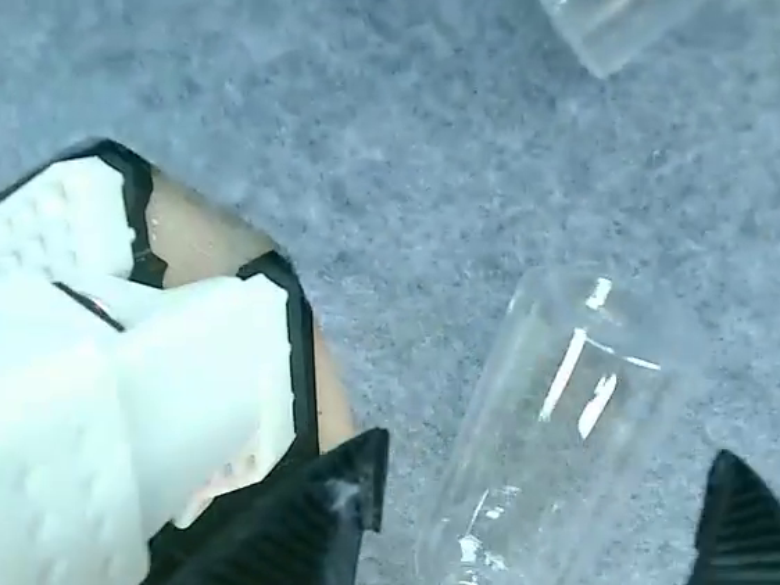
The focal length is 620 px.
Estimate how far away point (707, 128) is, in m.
0.13
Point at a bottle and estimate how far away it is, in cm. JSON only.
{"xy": [583, 384], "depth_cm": 16.1}
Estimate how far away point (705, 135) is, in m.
0.13
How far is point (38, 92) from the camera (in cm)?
16.4
